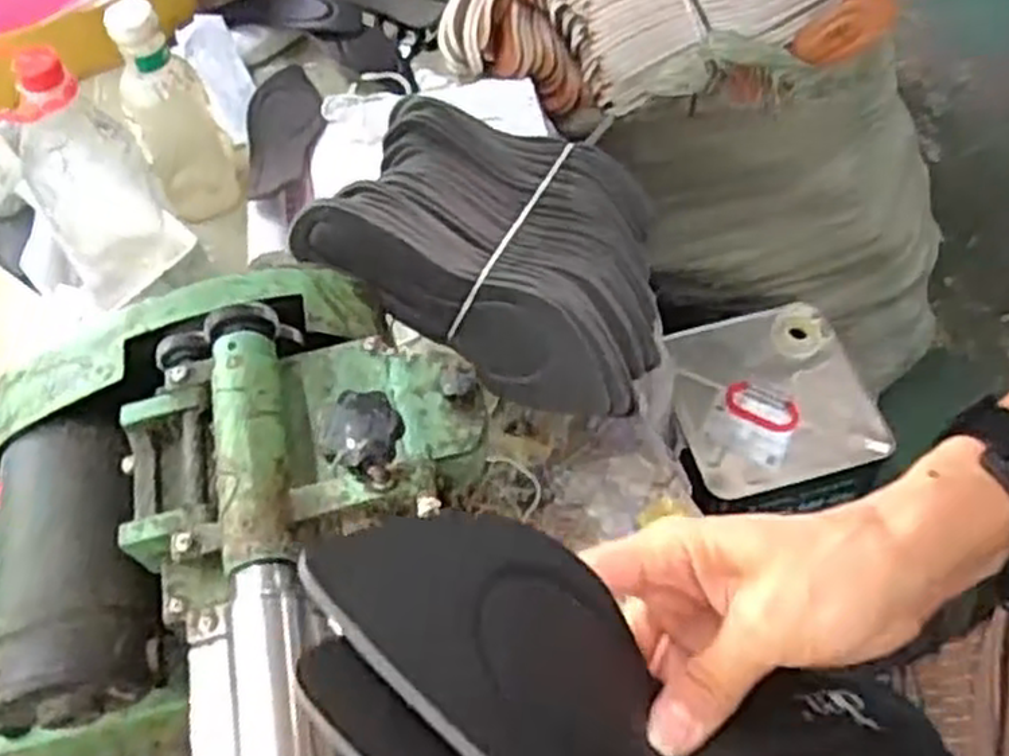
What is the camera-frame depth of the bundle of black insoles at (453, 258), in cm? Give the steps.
Opposite edges: (319, 199), (630, 413)
Physical span across the view ≈ 31.1 cm
Span in the image = √((630 - 319)² + (413 - 199)²) = 378 px
Focal length ≈ 960 px
Depth = focal length × physical span / span in the image = 960 × 31.1 / 378 = 79.0 cm
